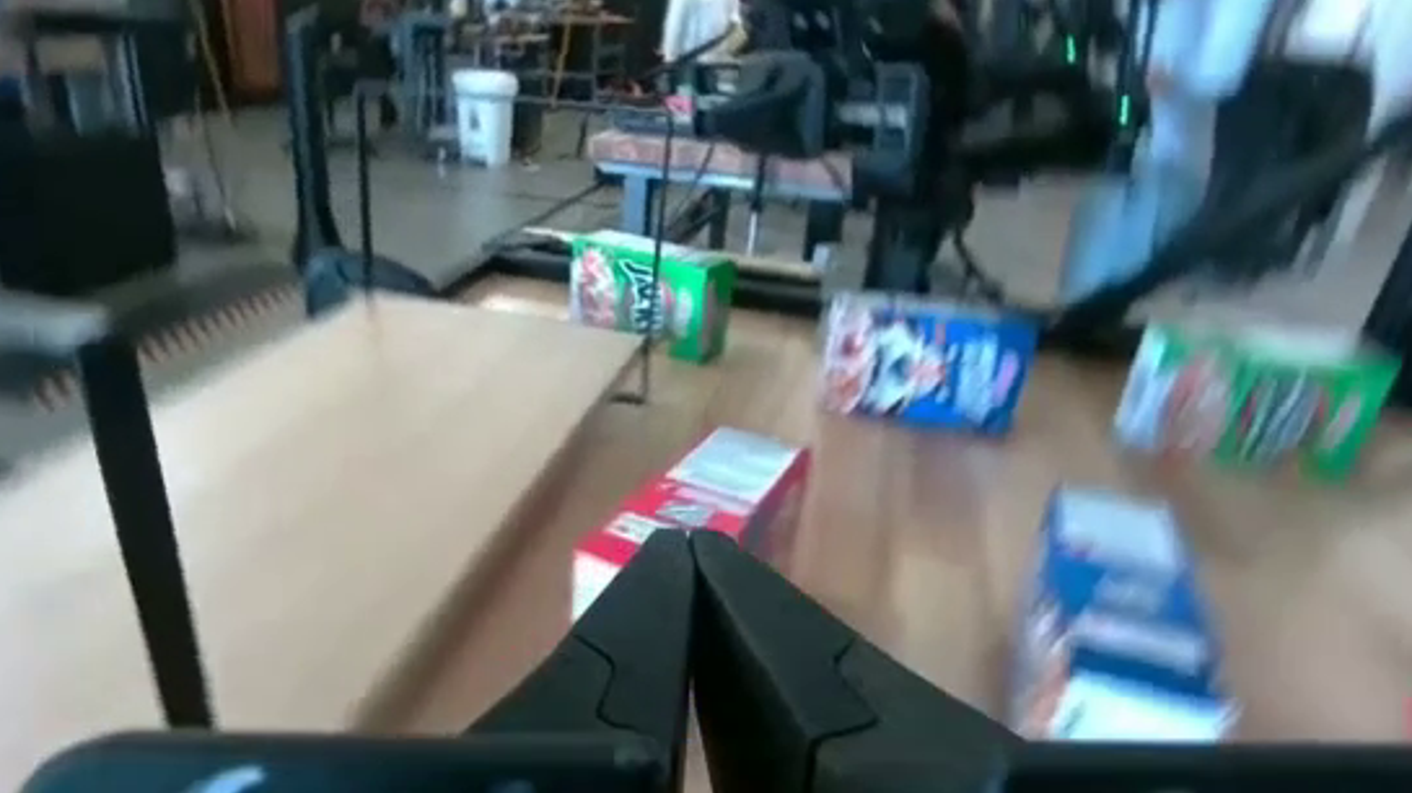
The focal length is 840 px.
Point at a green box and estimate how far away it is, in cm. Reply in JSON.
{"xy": [617, 299], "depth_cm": 63.5}
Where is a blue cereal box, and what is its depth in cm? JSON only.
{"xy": [1117, 646], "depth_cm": 24.4}
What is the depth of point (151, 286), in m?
3.321
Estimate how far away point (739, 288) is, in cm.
73.7
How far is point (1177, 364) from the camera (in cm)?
49.6
